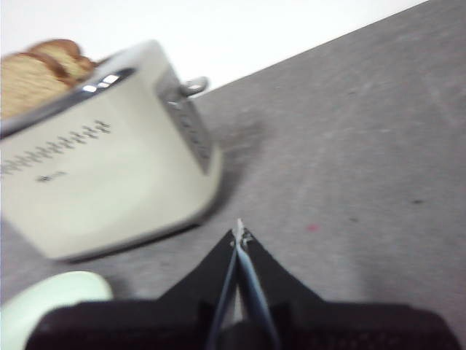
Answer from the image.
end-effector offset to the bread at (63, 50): 18 cm left, then 7 cm up, then 25 cm forward
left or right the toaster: left
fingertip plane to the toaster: 18 cm
